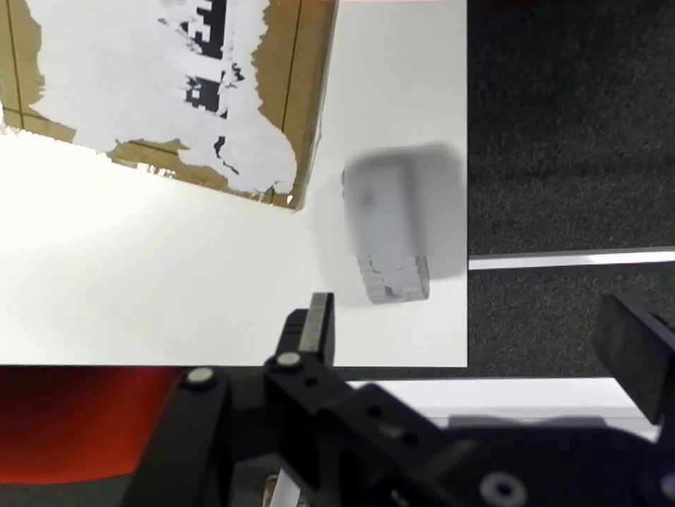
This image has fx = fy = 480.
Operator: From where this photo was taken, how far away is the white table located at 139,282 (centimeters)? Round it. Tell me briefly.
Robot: In camera coordinates, the white table located at 139,282 has a depth of 54 cm.
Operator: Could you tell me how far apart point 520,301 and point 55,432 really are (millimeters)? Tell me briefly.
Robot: The actual distance between point 520,301 and point 55,432 is close to 1119 mm.
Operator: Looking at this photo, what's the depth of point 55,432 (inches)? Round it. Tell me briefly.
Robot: Seen from the camera, point 55,432 lies at a depth of 29 in.
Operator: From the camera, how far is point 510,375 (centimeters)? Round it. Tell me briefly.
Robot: Measured from the camera, point 510,375 is 147 cm away.
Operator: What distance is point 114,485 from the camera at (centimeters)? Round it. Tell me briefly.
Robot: Point 114,485 appears at a camera distance of 221 cm.
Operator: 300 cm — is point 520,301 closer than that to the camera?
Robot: Yes
